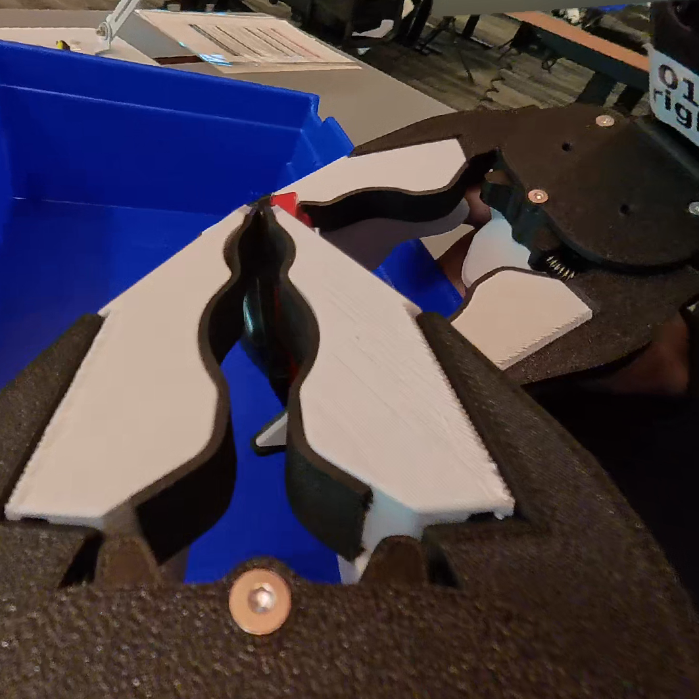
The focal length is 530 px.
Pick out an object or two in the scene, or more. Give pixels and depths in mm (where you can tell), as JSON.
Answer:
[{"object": "toy", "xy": [285, 201]}, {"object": "paper sheet", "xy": [247, 39], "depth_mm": 706}]

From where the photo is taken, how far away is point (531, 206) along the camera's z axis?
17.8cm

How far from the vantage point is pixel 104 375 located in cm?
7.9

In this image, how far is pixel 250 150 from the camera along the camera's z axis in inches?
13.78

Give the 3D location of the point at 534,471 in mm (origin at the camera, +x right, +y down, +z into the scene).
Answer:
(22, 14, 77)

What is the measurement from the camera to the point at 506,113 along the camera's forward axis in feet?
0.65

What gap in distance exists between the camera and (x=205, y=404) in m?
0.08

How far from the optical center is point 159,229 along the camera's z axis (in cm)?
34.5

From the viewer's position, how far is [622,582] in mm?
68

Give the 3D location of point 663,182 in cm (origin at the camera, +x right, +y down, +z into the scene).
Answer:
(9.6, -5.5, 17.7)

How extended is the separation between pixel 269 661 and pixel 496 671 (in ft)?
0.07

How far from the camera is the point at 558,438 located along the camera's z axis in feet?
0.27
